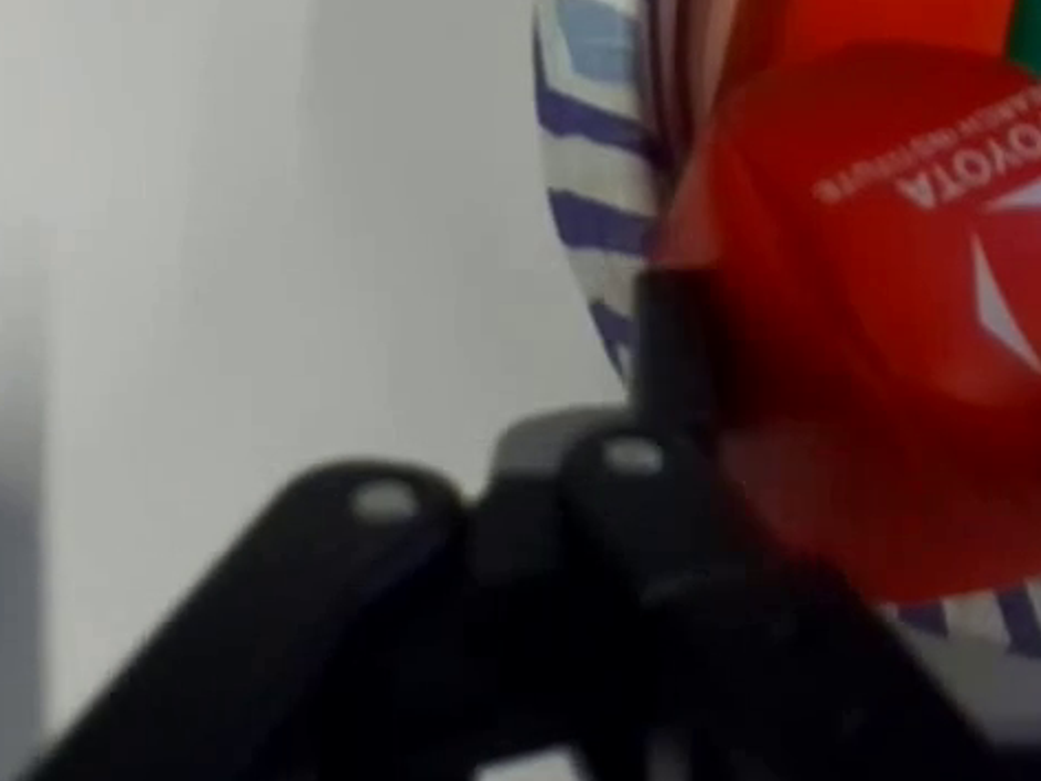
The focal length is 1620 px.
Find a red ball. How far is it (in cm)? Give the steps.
Pixel: (938, 232)
Edge pixels: (864, 44), (1033, 574)
Size in the image = √((1033 − 864)² + (574 − 44)²) = 556 px
True size ≈ 5.7 cm
Distance = focal length × true size ÷ size in the image = 1620 × 5.7 ÷ 556 = 16.6 cm
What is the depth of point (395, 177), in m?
0.213
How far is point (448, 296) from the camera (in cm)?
21.3
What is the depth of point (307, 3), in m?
0.211
